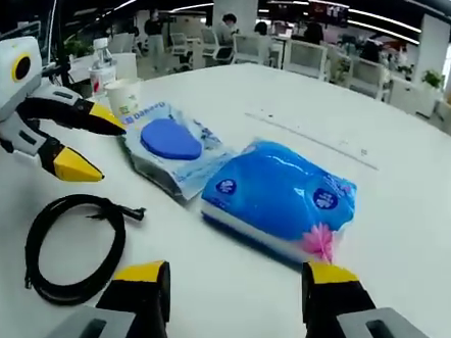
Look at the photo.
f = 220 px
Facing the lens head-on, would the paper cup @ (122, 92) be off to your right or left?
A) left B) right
B
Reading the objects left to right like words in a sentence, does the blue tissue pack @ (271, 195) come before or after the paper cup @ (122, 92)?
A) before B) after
B
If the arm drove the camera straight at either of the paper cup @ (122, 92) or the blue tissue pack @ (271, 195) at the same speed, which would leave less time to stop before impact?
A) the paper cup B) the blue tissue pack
B
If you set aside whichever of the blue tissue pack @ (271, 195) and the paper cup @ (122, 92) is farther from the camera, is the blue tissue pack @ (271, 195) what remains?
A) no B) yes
B
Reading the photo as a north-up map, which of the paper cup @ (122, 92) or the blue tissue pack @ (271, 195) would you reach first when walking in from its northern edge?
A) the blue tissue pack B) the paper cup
B
